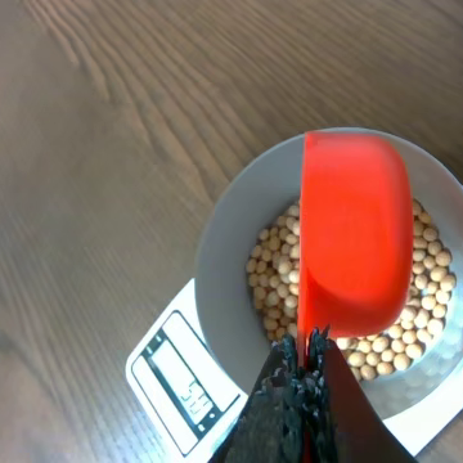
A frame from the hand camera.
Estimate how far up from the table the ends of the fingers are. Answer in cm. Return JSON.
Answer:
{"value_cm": 14.7}
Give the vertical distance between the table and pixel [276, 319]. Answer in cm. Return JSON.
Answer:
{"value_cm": 4.8}
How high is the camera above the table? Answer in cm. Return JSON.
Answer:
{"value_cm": 24.0}
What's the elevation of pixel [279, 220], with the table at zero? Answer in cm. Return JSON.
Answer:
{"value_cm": 5.1}
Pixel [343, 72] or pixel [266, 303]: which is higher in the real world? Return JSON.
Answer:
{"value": "pixel [266, 303]"}
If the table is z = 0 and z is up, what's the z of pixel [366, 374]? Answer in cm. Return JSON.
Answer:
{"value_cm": 4.5}
